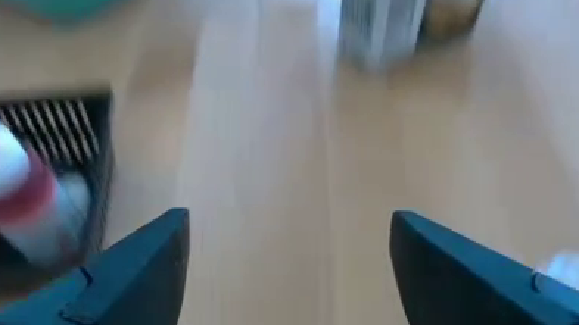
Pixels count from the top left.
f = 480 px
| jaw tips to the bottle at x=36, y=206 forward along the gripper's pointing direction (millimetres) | 96 |
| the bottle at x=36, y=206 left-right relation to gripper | left |
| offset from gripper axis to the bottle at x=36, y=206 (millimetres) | left: 105 / down: 43 |
